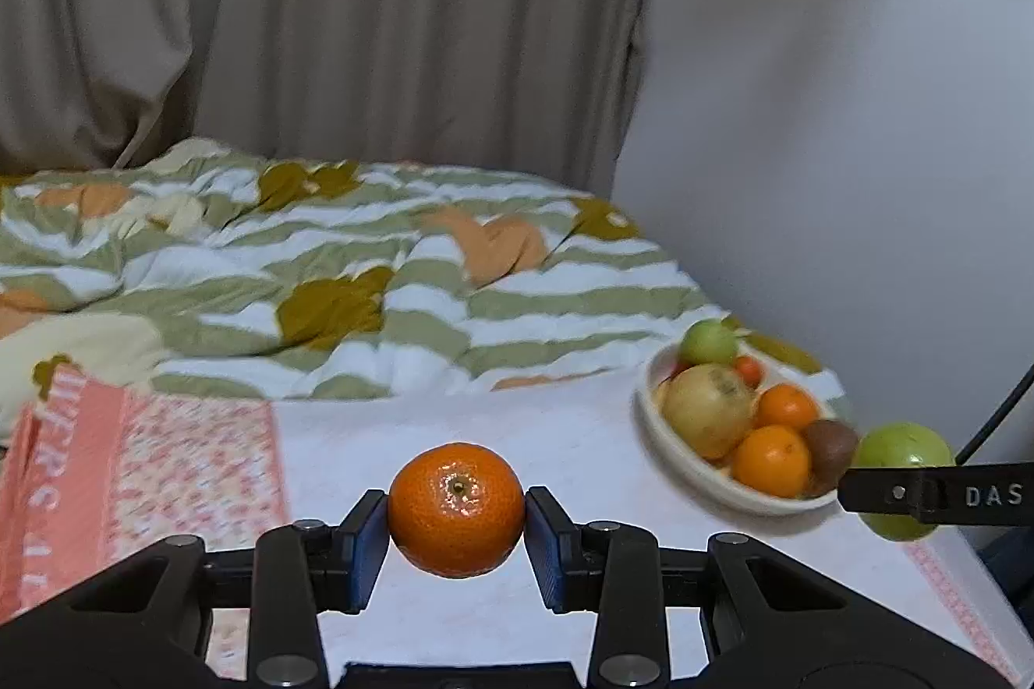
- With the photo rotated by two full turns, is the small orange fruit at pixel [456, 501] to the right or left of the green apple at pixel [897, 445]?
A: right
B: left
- B
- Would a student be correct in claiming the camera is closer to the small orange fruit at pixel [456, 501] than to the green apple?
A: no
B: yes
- B
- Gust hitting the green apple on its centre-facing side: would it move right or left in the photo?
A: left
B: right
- B
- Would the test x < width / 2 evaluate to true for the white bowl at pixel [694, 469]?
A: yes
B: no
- B
